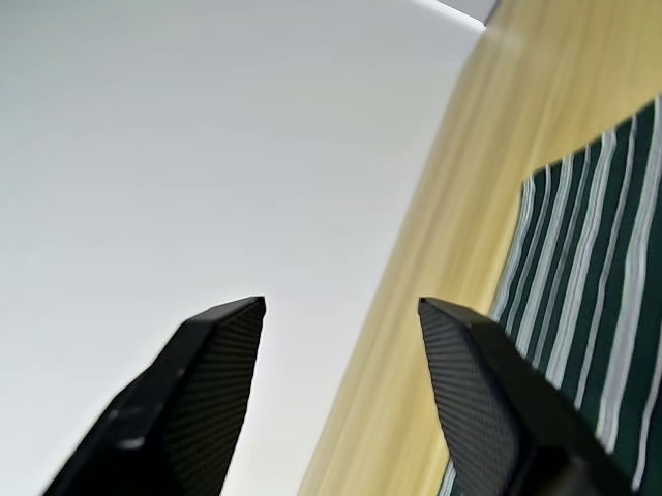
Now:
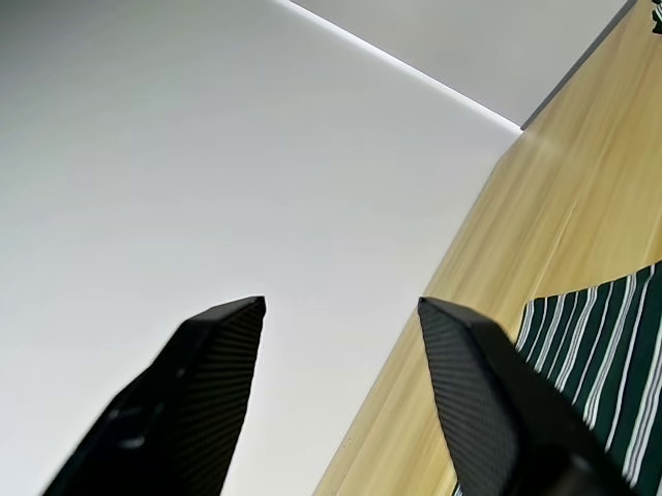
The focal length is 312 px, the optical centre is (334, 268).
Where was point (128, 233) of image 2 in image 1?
[57, 193]
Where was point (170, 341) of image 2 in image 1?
on the gripper
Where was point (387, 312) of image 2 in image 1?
[371, 242]
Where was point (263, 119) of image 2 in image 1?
[193, 35]
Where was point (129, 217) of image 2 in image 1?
[54, 174]
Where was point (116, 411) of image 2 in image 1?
on the gripper
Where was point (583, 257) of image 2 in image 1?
[600, 104]
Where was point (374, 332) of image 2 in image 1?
[360, 265]
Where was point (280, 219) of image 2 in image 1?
[235, 154]
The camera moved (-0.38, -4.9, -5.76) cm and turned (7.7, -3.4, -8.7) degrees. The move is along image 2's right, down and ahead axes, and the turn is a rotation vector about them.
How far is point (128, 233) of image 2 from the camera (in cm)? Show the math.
Same point in image 1: (57, 193)
Lens distortion: small
With the camera's turn undone = (57, 193) rotated by (-7.7, 3.4, 8.7) degrees = (106, 202)
Parallax in y = 202 - 233 = -31 px
Pixels from centre = 202 - 268 = -66 px
Depth = (focal length * move down - pixels from centre * move ahead) / parallax = (312 * (-4.9) - (-66) * (-5.76)) / (-31) = (-1528.8 - 380.16) / (-31) = -1908.96 / (-31) = 61.6 cm
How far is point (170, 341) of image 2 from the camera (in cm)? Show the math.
Same point in image 1: it moves with the camera, so can't triangulate
Depth ≈ 6.6 cm
